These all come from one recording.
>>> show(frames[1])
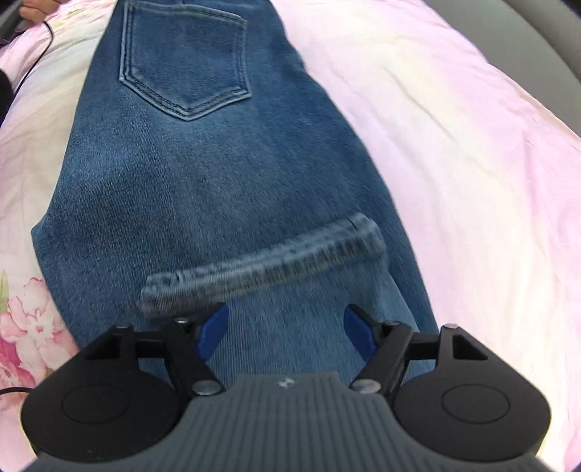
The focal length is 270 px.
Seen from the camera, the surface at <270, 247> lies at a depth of 0.180m.
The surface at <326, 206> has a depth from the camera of 0.197m.
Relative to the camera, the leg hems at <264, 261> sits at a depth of 0.174m.
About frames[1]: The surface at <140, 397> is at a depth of 0.048m.
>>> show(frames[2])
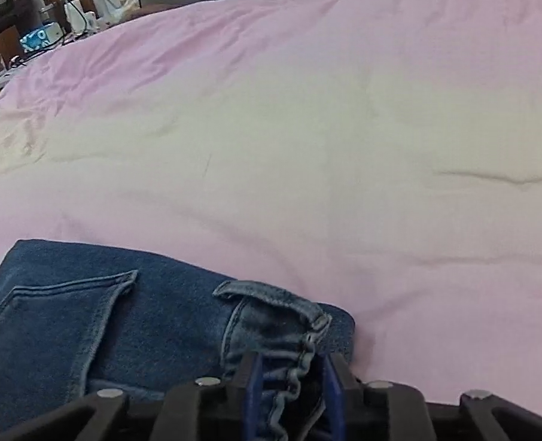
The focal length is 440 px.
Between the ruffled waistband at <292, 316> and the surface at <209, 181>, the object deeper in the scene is the surface at <209, 181>.
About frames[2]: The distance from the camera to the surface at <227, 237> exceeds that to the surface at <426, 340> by 0.090m.
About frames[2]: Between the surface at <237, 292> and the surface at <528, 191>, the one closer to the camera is the surface at <237, 292>.
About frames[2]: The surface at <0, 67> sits 1.340m from the camera.
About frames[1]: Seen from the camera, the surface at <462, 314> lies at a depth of 0.196m.
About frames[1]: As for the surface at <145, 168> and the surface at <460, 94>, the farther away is the surface at <460, 94>.
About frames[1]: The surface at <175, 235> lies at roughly 0.168m from the camera.
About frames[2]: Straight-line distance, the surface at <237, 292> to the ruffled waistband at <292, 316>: 0.028m.
